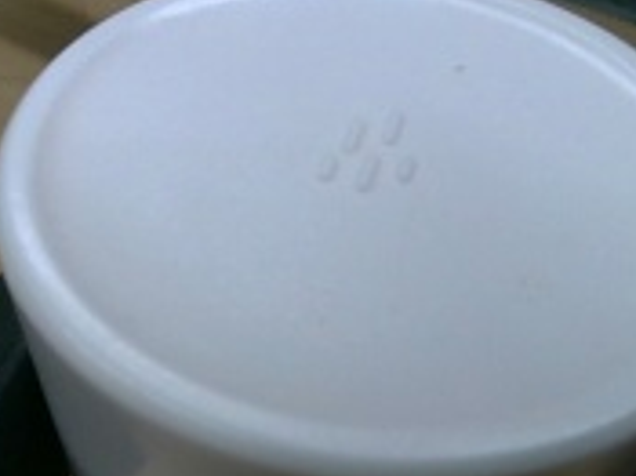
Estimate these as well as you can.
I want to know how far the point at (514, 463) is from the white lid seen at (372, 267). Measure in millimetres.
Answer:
19 mm
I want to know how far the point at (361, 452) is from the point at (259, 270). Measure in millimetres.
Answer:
17 mm
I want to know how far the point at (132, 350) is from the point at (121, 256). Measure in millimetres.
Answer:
9 mm
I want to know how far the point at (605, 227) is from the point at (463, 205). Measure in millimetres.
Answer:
12 mm
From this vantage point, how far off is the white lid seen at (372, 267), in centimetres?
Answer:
6.6 cm
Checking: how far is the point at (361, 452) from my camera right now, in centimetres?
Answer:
5.6 cm
